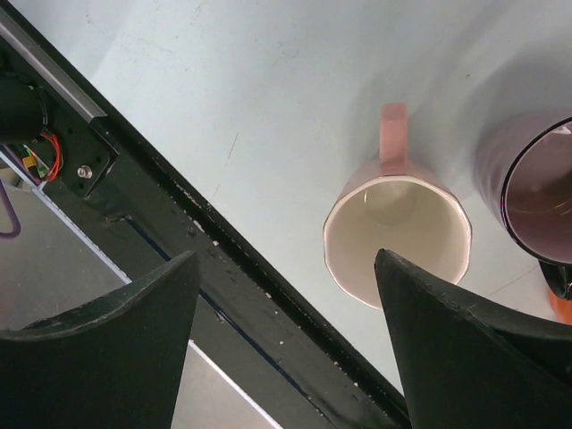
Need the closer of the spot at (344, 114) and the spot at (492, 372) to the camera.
The spot at (492, 372)
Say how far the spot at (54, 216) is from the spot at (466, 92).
43.8 centimetres
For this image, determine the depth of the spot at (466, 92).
26.1 centimetres
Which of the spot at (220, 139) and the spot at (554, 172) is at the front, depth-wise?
The spot at (554, 172)
